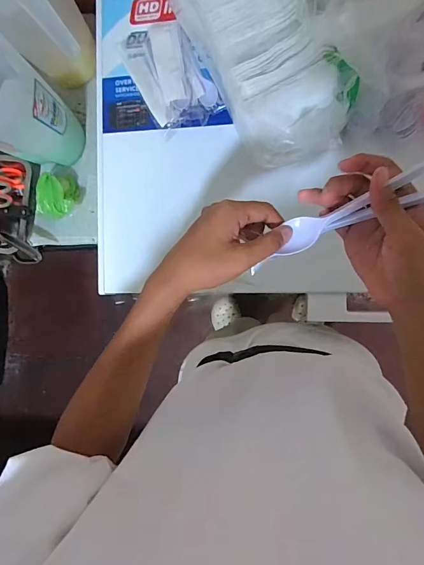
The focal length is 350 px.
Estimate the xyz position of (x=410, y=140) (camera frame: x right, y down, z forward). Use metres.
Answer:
(0.289, -0.207, 0.515)

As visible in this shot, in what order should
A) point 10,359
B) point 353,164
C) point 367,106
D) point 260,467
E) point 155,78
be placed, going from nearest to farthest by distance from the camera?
point 260,467 → point 353,164 → point 367,106 → point 155,78 → point 10,359

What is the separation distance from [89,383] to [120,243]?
317 millimetres

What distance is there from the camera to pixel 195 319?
4.507 ft

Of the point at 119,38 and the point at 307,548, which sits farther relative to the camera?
the point at 119,38

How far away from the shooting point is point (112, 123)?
0.60m

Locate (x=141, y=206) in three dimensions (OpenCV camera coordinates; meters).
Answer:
(-0.121, -0.130, 0.603)

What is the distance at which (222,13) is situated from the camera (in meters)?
0.46

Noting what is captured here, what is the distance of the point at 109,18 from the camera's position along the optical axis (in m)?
0.60

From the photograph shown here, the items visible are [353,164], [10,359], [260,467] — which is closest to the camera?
[260,467]

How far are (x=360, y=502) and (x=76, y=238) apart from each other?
73.2cm

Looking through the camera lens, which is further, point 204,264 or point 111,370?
point 111,370

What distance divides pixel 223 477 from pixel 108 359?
0.15 meters

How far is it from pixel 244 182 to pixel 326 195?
0.28 meters

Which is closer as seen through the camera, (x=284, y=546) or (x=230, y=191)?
(x=284, y=546)

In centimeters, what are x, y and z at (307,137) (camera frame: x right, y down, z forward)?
(13.5, -20.6, 50.1)

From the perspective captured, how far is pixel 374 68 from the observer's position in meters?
0.43

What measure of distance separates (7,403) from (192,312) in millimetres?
856

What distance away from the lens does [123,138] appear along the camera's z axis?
57.3 centimetres

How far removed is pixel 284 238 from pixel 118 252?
36.5cm

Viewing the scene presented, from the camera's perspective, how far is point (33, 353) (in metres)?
1.48

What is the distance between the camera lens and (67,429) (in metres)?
0.34

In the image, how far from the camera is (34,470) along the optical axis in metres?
0.29
